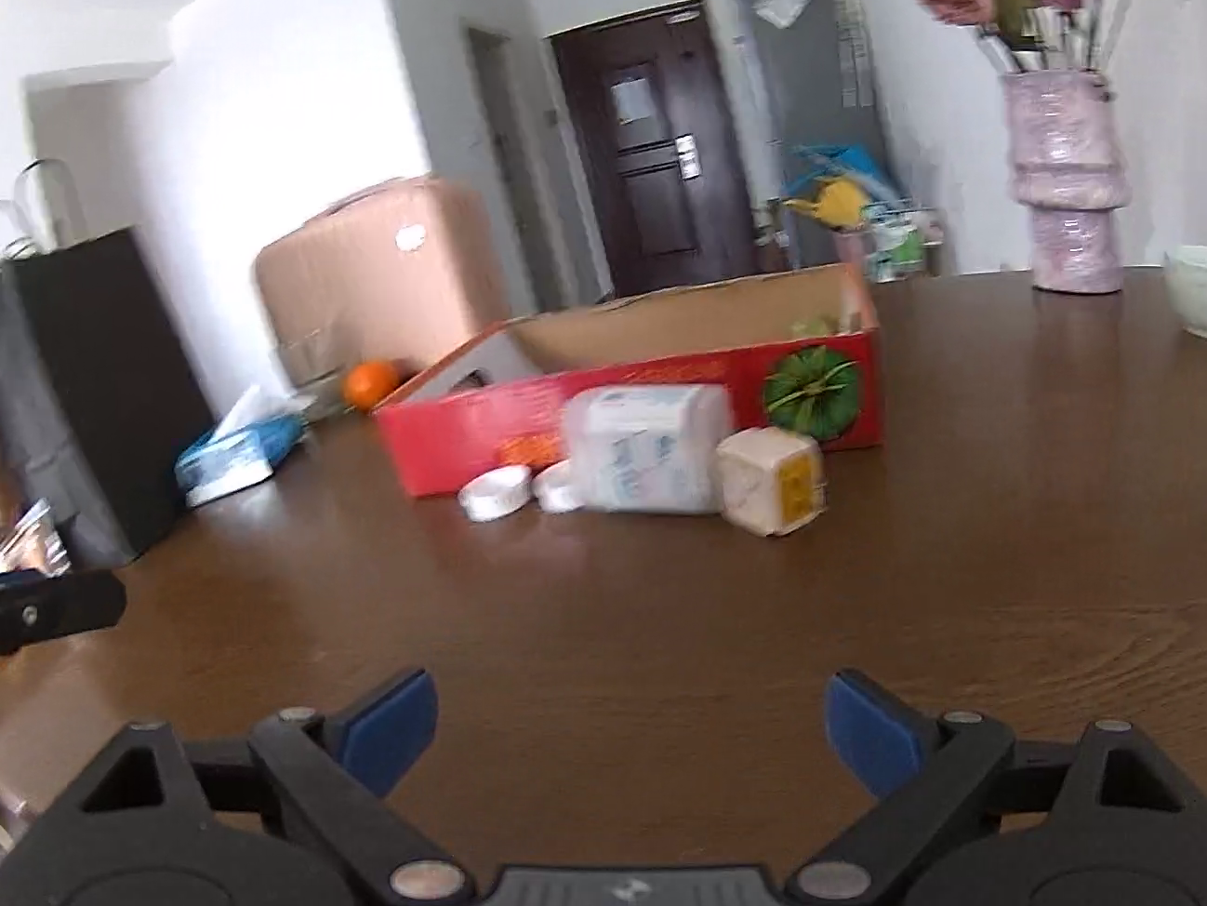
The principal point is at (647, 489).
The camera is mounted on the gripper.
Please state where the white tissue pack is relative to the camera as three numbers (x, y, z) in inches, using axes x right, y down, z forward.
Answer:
[0.2, -1.3, 13.6]
